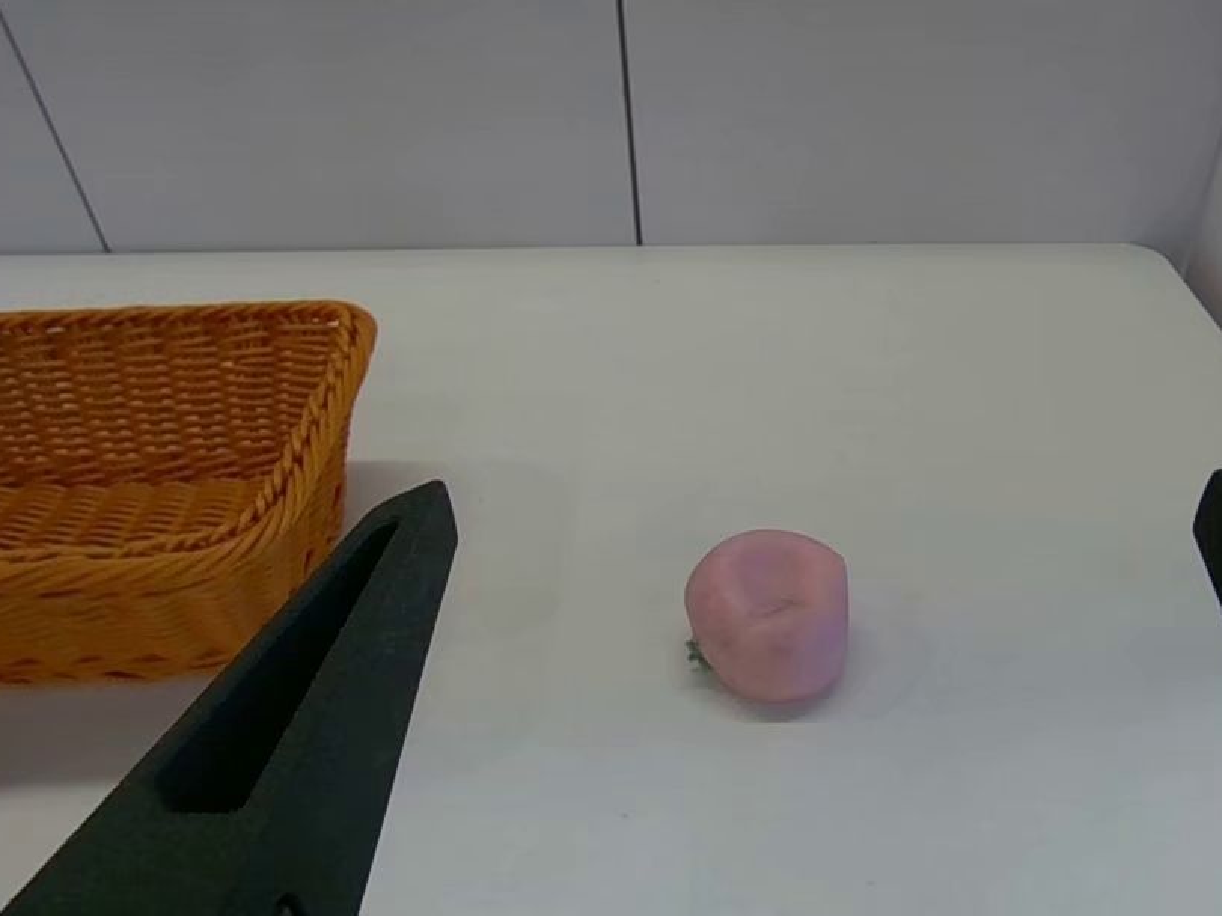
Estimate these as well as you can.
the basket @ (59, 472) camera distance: 47.8 cm
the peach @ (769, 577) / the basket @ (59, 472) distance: 37.1 cm
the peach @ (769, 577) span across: 5.8 cm
